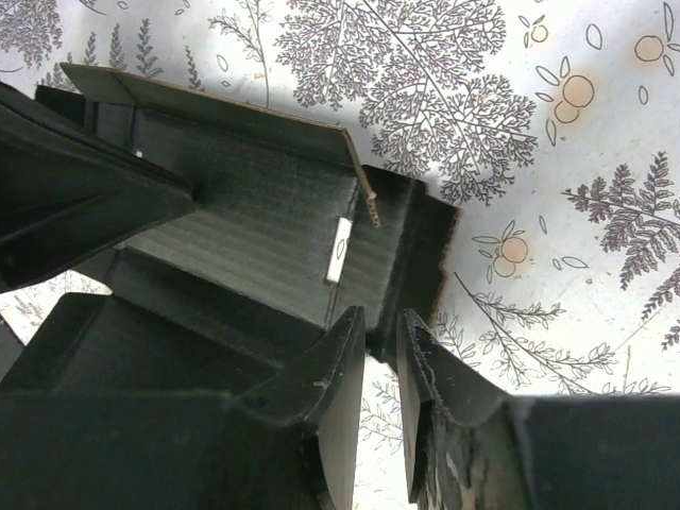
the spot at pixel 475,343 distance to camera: 18 centimeters
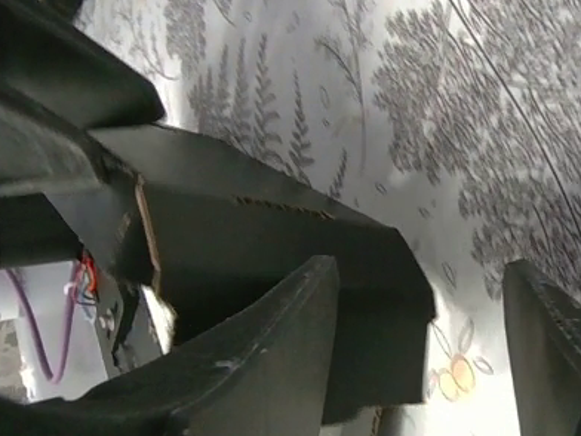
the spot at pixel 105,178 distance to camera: 17 centimeters
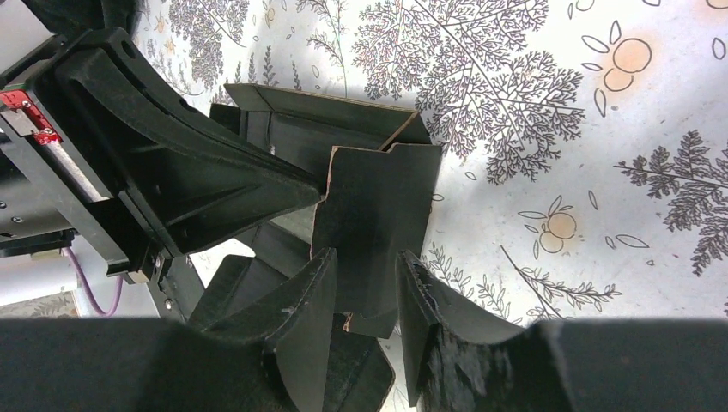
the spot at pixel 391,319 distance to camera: 19 centimeters
